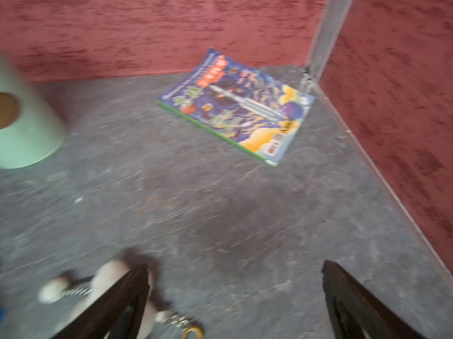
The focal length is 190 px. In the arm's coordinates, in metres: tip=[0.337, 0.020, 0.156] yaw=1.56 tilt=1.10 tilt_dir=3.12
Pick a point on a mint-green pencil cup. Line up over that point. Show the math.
Mint-green pencil cup: pixel (14, 128)
Where the gripper would land: (229, 298)
Gap right in the picture ~ -0.290 m
Gap up in the picture ~ 0.167 m
Picture right, in the arm's axes = (cos(yaw), sin(yaw)) = (cos(1.56), sin(1.56)) = (0.011, 1.000)
Picture up, in the arm's axes = (-sin(yaw), cos(yaw)) = (-1.000, 0.011)
Move = gap right * picture right + gap up * picture up = -0.290 * (0.011, 1.000) + 0.167 * (-1.000, 0.011) = (-0.170, -0.288) m
New position = tip + move = (0.337, 0.020) + (-0.170, -0.288) = (0.167, -0.268) m
Length of the move = sqrt((-0.170)**2 + (-0.288)**2) = 0.334 m
Lined up to begin with (within 0.02 m)? 0.334 >= 0.02, so no
